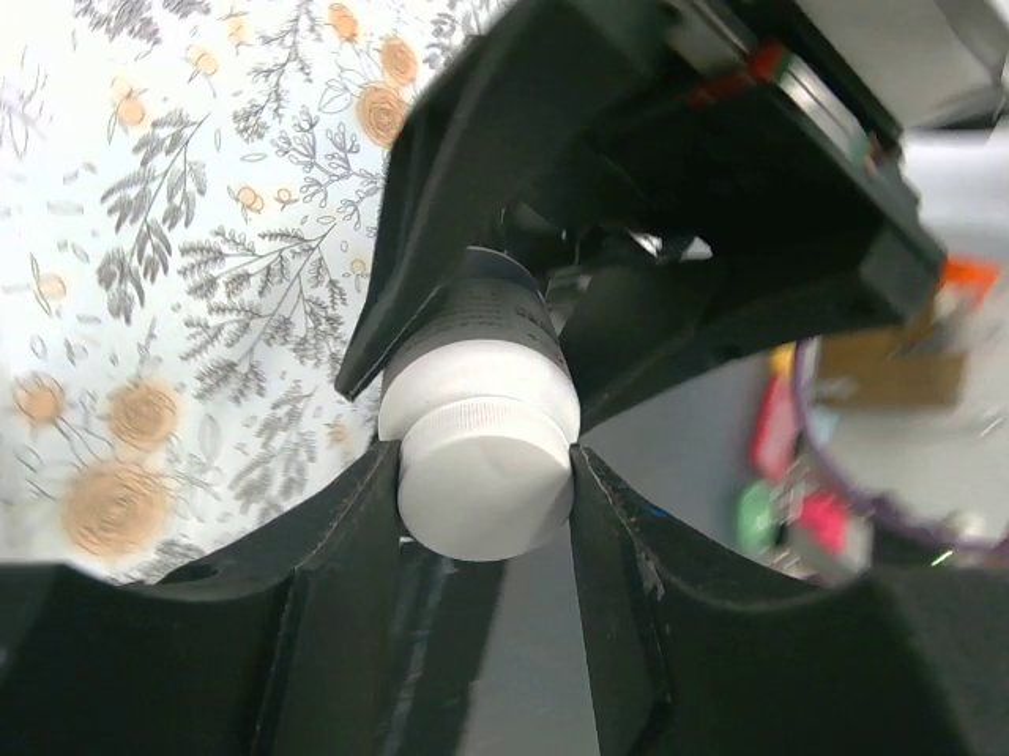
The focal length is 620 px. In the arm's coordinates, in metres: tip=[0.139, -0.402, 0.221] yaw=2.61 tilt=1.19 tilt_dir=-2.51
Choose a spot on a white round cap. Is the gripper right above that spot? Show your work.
White round cap: at (484, 460)
Going straight down, the gripper lands at: (198, 462)
Error right in the image ≈ -0.016 m, ignoring height (the point only appears right of the landing spot because of the viewpoint)
Error up in the image ≈ -0.001 m
Image right, in the arm's axes = (cos(yaw), sin(yaw)) = (cos(2.61), sin(2.61)) = (-0.862, 0.507)
Image up, in the arm's axes = (-sin(yaw), cos(yaw)) = (-0.507, -0.862)
Move = error right × image right + error up × image up = -0.016 × (-0.862, 0.507) + (-0.001) × (-0.507, -0.862) = (0.014, -0.007) m
New position = tip + move = (0.139, -0.402) + (0.014, -0.007) = (0.153, -0.409) m
Length of the move = √(0.014² + (-0.007)²) = 0.016 m
Lined up (within 0.02 m)? 0.016 < 0.02, so yes
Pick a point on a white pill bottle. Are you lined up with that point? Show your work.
White pill bottle: at (481, 408)
Going straight down, the gripper lands at: (198, 462)
Error right in the image ≈ -0.016 m, ignoring height (the point only appears right of the landing spot because of the viewpoint)
Error up in the image ≈ 0.009 m
Image right, in the arm's axes = (cos(yaw), sin(yaw)) = (cos(2.61), sin(2.61)) = (-0.862, 0.507)
Image up, in the arm's axes = (-sin(yaw), cos(yaw)) = (-0.507, -0.862)
Move = error right × image right + error up × image up = -0.016 × (-0.862, 0.507) + 0.009 × (-0.507, -0.862) = (0.009, -0.016) m
New position = tip + move = (0.139, -0.402) + (0.009, -0.016) = (0.148, -0.418) m
Length of the move = √(0.009² + (-0.016)²) = 0.018 m
Lined up (within 0.02 m)? 0.018 < 0.02, so yes
